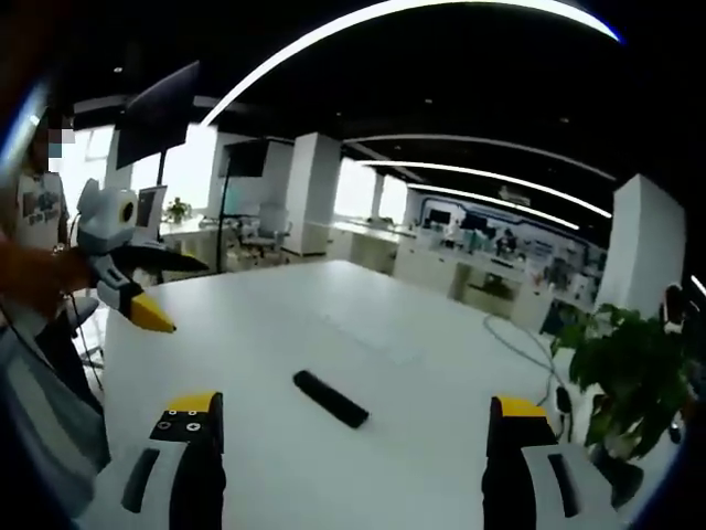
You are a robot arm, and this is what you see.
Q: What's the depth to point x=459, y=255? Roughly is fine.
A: Roughly 108 inches.
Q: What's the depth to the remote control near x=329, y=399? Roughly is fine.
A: Roughly 14 inches.
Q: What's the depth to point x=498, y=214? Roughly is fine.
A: Roughly 177 inches.
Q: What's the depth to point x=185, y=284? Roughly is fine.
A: Roughly 27 inches.
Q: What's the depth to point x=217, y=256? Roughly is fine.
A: Roughly 72 inches.
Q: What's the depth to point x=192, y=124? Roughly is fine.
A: Roughly 100 inches.
